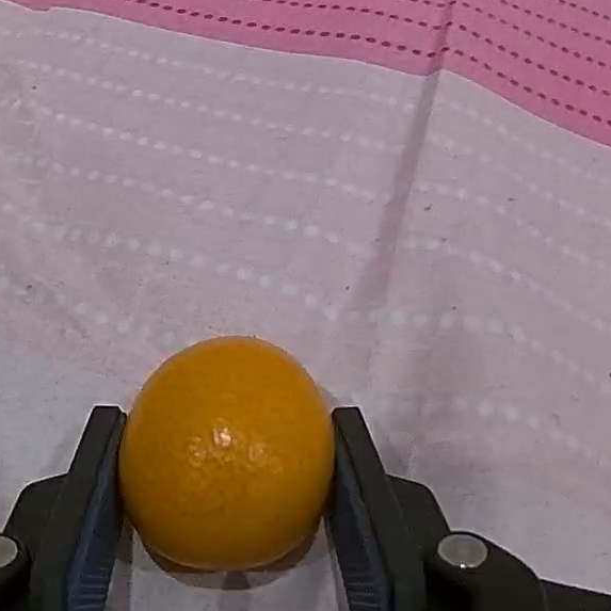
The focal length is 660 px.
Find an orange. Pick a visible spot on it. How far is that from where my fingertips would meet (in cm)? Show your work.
Where the fingertips would meet: at (230, 441), depth ≈ 12.9 cm
Orange: at (225, 468), depth ≈ 9.4 cm
Ahead = object depth - fingertip depth = 9.4 - 12.9 = -3.5 cm
Right of the fingertips ≈ -0.1 cm
Down from the fingertips ≈ -0.6 cm
Total distance = √(ahead² + right² + down²) = √((-3.5)² + (-0.1)² + (-0.6)²) = 3.6 cm
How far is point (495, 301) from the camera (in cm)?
14.4
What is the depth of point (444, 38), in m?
0.22
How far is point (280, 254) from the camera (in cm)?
15.7
